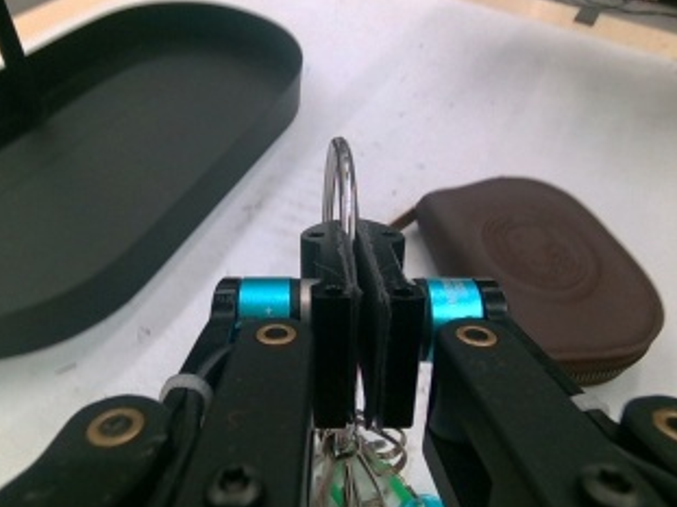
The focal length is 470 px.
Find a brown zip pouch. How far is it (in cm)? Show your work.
Location: (510, 231)
Opposite edges: (449, 190), (647, 346)
Size in pixels = √((647 − 449)² + (346 − 190)²) = 252 px
Physical size ≈ 11.0 cm
Depth = focal length × physical size / size in pixels = 470 × 11.0 / 252 = 20.5 cm
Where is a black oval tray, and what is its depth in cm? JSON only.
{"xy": [20, 218], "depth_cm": 24.4}
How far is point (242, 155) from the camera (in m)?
0.265
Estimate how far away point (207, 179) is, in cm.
23.9
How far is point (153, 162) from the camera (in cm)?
28.0
